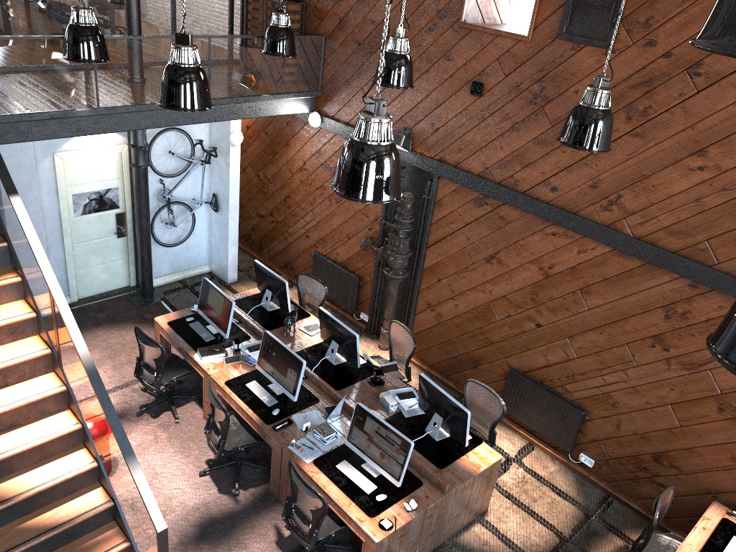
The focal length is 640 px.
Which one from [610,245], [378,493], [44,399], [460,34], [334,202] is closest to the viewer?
[44,399]

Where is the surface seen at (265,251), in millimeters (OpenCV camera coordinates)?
(-1770, -416, 11015)

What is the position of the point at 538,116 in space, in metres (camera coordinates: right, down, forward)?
(1.79, -1.66, 6.67)

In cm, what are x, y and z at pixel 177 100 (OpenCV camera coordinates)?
(-151, -139, 504)

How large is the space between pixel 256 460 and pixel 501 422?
121 inches

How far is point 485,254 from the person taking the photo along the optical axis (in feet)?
25.0

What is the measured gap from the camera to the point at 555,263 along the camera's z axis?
22.8ft

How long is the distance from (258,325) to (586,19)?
16.4 ft

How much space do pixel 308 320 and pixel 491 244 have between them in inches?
99.6

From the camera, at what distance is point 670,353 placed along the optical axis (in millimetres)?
6284

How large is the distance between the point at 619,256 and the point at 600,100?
1901 mm

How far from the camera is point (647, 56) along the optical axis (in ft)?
18.9

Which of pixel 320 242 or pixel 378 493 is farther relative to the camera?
pixel 320 242

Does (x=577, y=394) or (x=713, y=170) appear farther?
(x=577, y=394)

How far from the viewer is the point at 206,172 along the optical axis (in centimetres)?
982

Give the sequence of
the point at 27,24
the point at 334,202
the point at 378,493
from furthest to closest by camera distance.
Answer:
the point at 334,202, the point at 27,24, the point at 378,493

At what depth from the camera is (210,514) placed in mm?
6260

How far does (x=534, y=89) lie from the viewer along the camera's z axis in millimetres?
6622

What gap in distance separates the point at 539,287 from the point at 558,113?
191 cm

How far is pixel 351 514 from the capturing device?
219 inches

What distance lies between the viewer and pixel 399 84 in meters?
6.52

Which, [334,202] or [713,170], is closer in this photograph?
[713,170]

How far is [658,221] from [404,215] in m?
3.16
